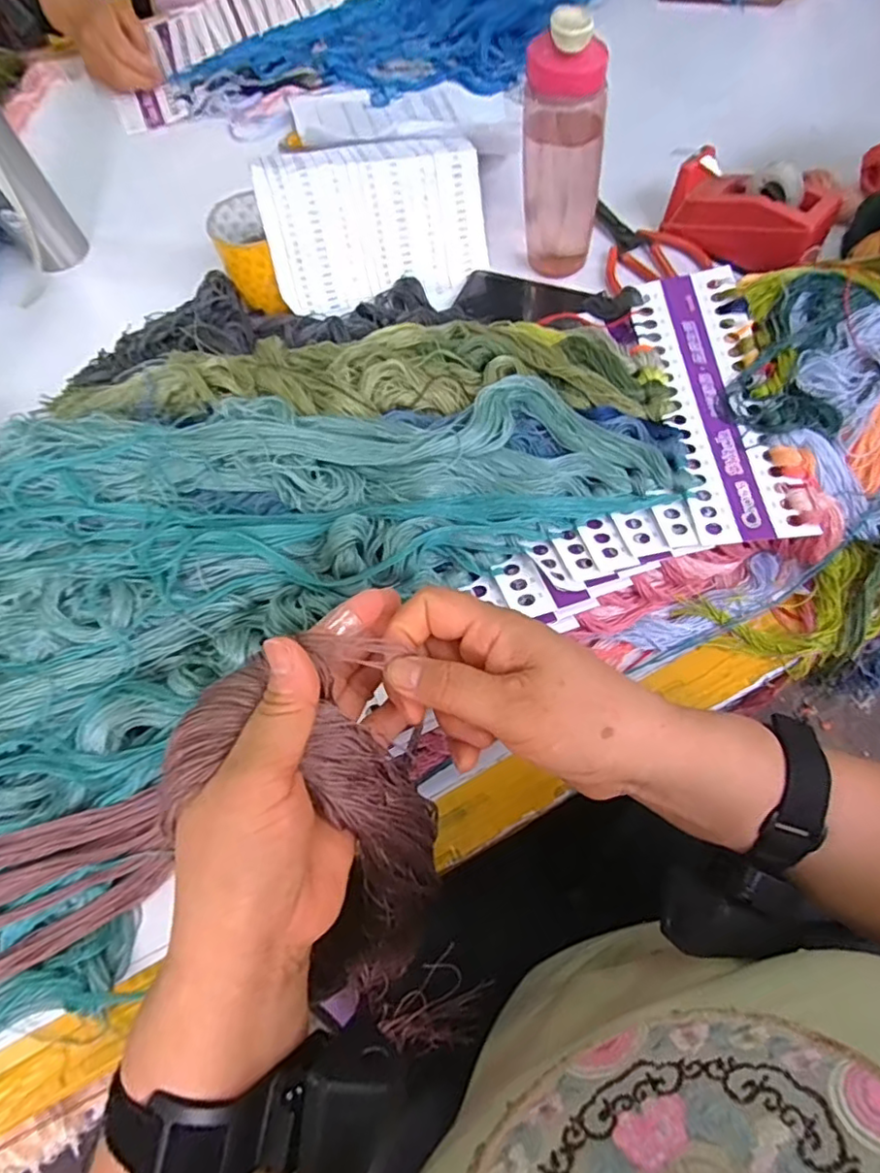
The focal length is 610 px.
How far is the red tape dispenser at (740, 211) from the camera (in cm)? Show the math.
Edges: (672, 189), (822, 244)
Real span ≈ 15.4 cm
Span in pixels = √((822 − 672)² + (244 − 189)²) = 160 px
Depth = focal length × real span / span in pixels = 610 × 15.4 / 160 = 58.7 cm
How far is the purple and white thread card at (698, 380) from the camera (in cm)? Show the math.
Edges: (676, 276), (768, 540)
Real span ≈ 21.0 cm
Span in pixels = √((768 − 676)² + (540 − 276)²) = 280 px
Depth = focal length × real span / span in pixels = 610 × 21.0 / 280 = 45.8 cm
